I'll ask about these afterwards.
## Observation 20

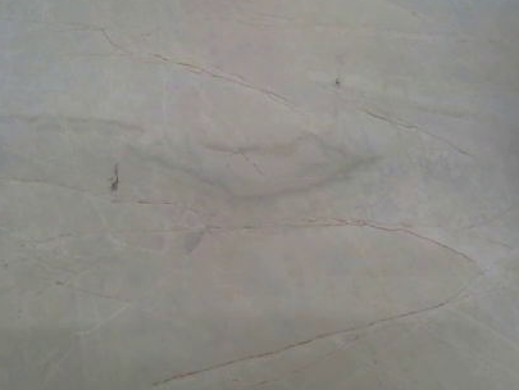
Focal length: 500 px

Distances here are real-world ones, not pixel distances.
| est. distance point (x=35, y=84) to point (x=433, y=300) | 189 mm |
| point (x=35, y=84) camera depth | 226 mm |
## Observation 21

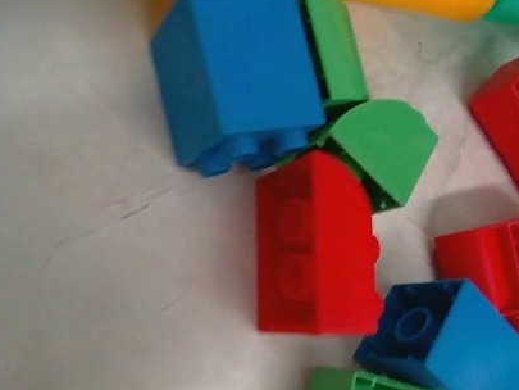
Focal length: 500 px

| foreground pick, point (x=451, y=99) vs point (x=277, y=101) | point (x=277, y=101) |
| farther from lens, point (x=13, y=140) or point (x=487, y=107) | point (x=487, y=107) |
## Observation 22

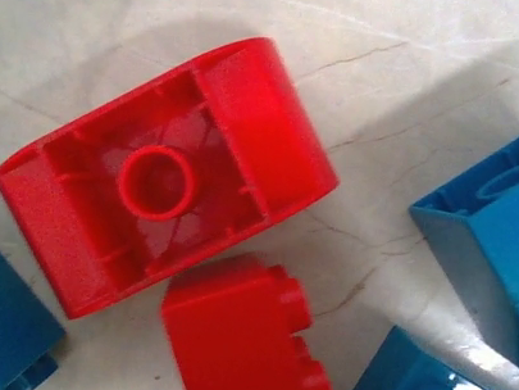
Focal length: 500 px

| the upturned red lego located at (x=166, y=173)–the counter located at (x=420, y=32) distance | 62 mm |
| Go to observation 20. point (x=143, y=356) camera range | 147 mm |
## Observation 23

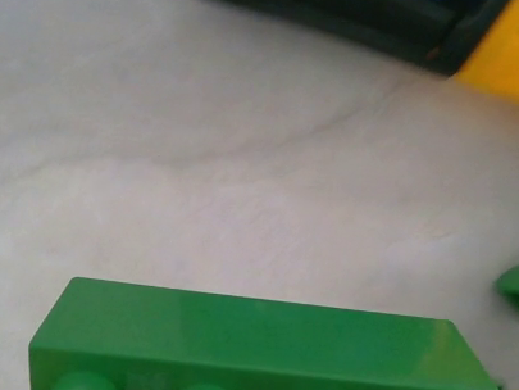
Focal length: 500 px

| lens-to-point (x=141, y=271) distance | 216 mm |
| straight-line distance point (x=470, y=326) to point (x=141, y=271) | 172 mm |
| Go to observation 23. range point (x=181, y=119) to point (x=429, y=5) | 114 mm |
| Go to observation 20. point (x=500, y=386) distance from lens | 150 mm |
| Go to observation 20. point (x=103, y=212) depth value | 182 mm |
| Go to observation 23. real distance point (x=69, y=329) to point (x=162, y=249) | 154 mm |
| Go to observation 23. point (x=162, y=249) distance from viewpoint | 220 mm |
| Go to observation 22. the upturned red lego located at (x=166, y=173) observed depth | 97 mm |
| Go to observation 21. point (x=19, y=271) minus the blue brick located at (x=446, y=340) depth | -21 mm |
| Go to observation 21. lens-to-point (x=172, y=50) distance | 138 mm |
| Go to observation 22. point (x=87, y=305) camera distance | 91 mm |
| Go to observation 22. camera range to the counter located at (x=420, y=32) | 111 mm |
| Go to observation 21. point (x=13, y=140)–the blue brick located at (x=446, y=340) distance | 129 mm |
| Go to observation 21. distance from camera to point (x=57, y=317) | 122 mm |
